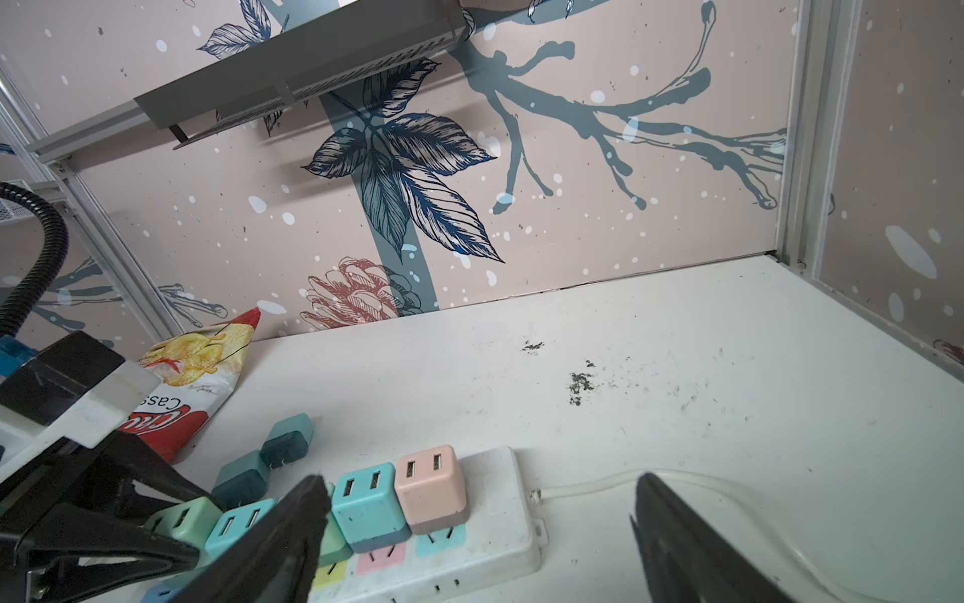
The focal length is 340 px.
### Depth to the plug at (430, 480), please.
21.6 cm

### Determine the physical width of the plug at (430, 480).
4.3 cm

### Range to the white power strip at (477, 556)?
21.6 cm

